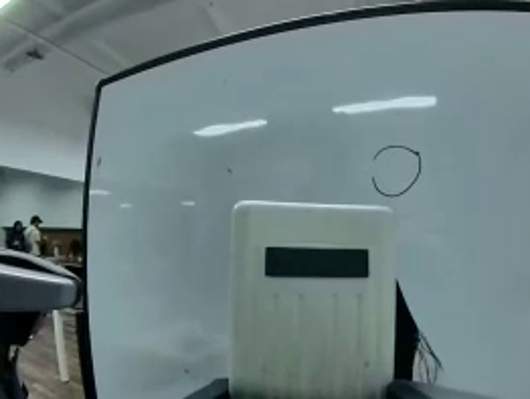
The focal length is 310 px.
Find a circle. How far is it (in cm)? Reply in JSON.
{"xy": [397, 173], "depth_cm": 44.2}
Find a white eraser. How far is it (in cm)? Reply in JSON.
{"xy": [310, 359], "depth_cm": 9.1}
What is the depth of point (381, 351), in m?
0.09
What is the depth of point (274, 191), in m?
0.50
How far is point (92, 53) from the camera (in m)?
2.99
